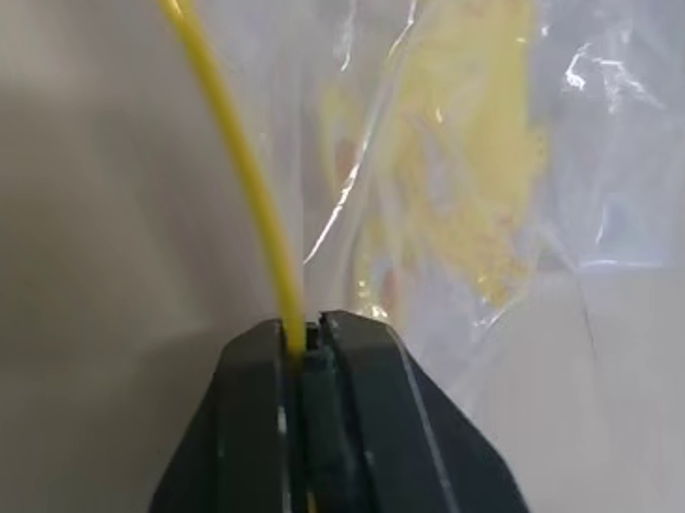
Q: How far does point [62, 126] lie from the point of view of this shot? Report lengths in cm. Digits only.
A: 9.0
Q: depth of point [137, 274]
Report lengths in cm. Digits only.
A: 9.5
Q: what's the real distance point [148, 124] to point [62, 126]
Report lengths in cm. Digits only.
A: 1.3
Q: What is the direct line distance between point [124, 302] and point [197, 433]? Report lengths in cm. Digits only.
A: 2.6
Q: Is point [0, 424] set back farther from the camera than point [154, 276]? (yes/no)
A: No
Q: Does point [148, 124] fall at a range of less than 8 centimetres from the camera? (yes/no)
A: No
Q: depth of point [197, 433]
Report lengths in cm. Digits only.
A: 7.3
Q: Does point [124, 302] sit beyond the 7 centimetres mark from the camera? (yes/no)
A: Yes
